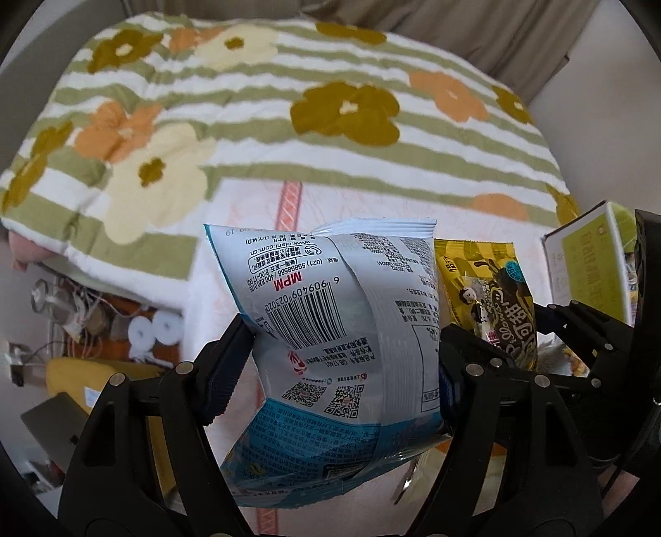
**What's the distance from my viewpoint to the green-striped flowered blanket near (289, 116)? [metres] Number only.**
0.488

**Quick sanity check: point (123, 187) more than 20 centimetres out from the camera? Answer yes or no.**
yes

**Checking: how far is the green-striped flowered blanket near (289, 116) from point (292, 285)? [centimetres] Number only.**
51.6

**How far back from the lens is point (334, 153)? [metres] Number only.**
0.472

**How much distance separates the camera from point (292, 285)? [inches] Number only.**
3.2

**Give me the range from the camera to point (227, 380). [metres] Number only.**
0.078

